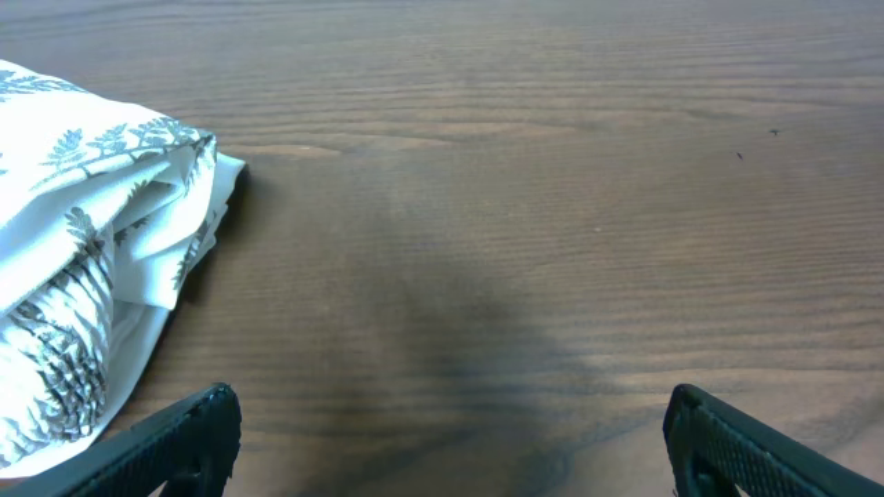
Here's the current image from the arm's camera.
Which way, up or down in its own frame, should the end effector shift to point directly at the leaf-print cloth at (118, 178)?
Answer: up
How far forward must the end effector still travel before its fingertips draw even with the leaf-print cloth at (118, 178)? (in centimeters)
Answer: 8.4
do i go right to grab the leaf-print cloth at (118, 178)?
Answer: no
